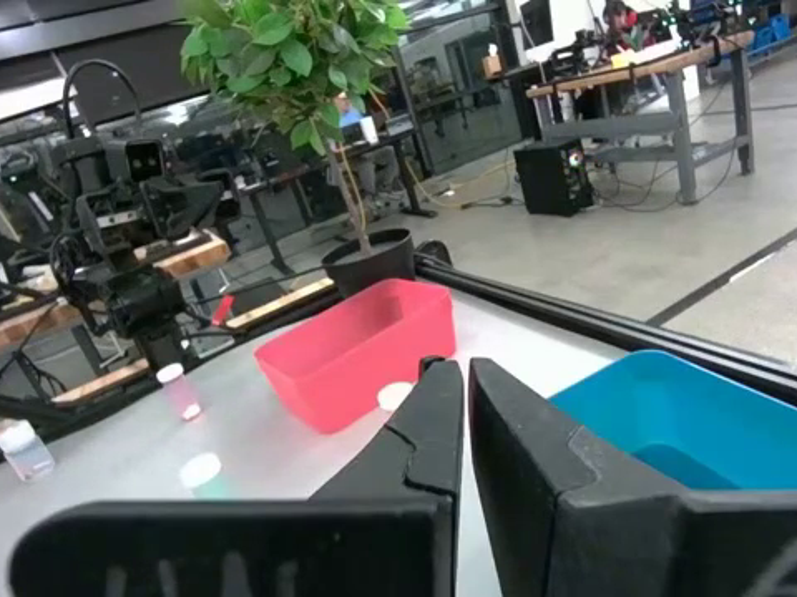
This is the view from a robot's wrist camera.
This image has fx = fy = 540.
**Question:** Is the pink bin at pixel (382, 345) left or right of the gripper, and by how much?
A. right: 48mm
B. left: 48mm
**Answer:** B

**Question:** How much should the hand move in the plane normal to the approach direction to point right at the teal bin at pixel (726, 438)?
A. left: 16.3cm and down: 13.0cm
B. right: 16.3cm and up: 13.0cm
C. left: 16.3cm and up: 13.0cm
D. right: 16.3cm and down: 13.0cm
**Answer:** D

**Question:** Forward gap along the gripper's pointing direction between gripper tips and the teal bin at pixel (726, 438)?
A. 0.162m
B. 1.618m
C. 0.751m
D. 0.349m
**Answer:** A

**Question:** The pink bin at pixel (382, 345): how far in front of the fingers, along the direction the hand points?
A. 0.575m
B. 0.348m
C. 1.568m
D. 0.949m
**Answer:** B

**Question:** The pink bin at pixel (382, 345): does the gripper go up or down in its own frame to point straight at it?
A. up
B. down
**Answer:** B

